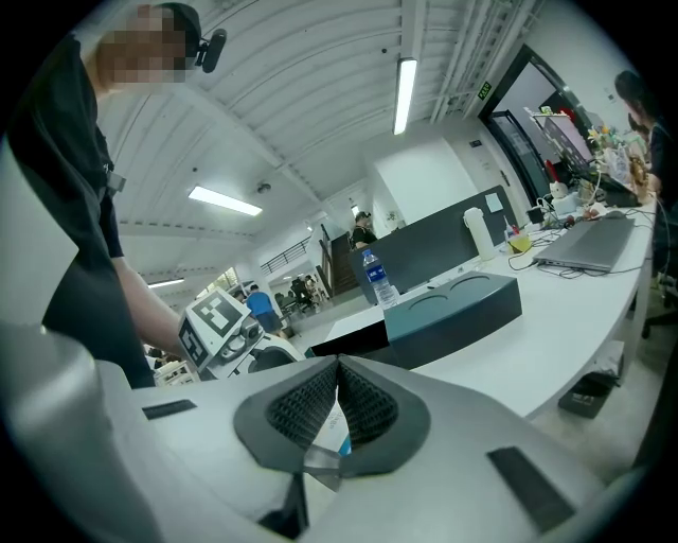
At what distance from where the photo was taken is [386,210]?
3.061 metres

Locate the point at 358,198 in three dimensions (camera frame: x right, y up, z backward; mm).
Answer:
(496, 1869, -3807)

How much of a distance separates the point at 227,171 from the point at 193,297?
401.1cm

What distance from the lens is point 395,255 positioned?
61.7 cm

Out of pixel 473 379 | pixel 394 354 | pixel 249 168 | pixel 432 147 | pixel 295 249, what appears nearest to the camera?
pixel 473 379

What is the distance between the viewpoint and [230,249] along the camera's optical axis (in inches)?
148.38

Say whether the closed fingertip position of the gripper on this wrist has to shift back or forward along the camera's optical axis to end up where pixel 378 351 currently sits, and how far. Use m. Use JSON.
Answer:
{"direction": "forward", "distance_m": 0.148}

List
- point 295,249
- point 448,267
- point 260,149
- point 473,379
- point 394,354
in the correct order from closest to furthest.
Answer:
point 473,379 → point 394,354 → point 448,267 → point 260,149 → point 295,249

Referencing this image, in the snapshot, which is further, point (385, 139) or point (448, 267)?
point (385, 139)

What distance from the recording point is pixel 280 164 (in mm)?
1950

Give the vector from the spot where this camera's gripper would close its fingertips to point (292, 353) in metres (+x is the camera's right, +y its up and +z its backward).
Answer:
(-0.064, -0.072, -0.122)

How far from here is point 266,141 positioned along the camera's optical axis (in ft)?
5.256

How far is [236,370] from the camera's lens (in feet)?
0.524

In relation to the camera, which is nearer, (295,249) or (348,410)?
(348,410)

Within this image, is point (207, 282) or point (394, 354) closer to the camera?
point (394, 354)

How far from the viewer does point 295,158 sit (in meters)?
2.030

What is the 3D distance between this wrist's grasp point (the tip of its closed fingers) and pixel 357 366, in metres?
0.025

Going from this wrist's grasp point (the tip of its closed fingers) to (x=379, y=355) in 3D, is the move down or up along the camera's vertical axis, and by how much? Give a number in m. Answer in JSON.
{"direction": "down", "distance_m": 0.091}

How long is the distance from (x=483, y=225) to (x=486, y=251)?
0.103 meters

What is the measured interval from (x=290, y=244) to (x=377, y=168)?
8.675 ft

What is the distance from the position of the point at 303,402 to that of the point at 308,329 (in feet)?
13.398

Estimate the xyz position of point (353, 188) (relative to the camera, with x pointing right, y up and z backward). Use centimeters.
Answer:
(35.5, 209.8, -368.3)

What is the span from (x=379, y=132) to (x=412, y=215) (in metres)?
1.599

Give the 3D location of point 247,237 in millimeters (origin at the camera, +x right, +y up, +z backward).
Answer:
(-2386, 936, -3790)

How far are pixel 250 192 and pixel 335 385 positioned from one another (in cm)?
309.8

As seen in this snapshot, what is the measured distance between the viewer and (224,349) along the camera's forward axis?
0.517ft

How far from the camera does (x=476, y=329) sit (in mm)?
205
